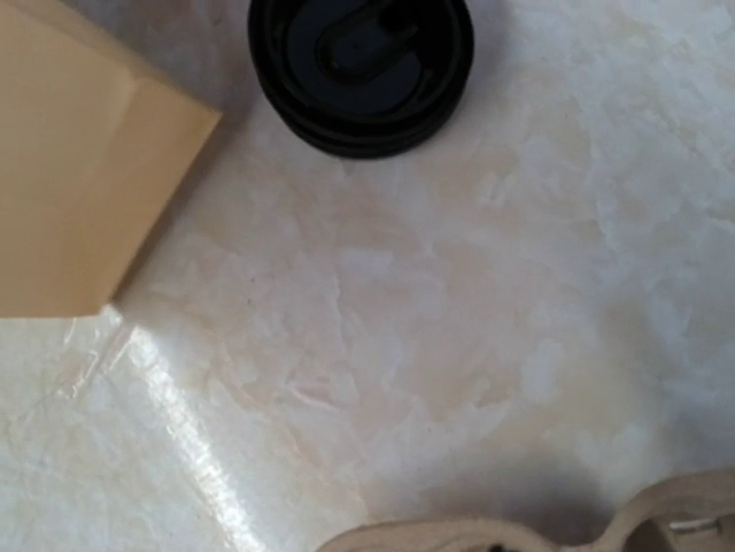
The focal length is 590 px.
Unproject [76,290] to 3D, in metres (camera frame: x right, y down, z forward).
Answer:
(-0.127, 0.006, 0.245)

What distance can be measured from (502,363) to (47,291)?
7.63 inches

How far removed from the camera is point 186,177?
0.279 m

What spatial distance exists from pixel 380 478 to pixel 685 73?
228 mm

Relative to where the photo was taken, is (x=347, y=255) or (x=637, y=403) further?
(x=347, y=255)

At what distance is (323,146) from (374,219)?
42 mm

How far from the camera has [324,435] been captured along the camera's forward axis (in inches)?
9.74

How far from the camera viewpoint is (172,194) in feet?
0.917

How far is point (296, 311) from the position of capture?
25.8 cm

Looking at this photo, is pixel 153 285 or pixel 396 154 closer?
pixel 396 154

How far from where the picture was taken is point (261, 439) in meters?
0.252

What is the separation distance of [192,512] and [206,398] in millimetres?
54

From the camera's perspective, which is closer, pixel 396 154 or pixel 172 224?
pixel 396 154

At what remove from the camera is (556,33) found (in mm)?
255

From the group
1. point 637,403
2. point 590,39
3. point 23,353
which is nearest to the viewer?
point 637,403

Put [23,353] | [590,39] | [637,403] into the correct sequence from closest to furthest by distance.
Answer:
[637,403]
[590,39]
[23,353]

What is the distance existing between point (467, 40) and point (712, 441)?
19.3 cm

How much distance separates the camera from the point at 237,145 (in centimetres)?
27.6

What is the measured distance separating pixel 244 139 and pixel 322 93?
61 mm

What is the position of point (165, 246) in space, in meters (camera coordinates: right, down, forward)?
(-0.095, -0.015, 0.276)

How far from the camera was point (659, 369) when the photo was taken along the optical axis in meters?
0.226

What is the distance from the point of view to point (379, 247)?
256 mm

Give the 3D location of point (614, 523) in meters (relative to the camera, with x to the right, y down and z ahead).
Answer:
(0.086, 0.084, 0.182)
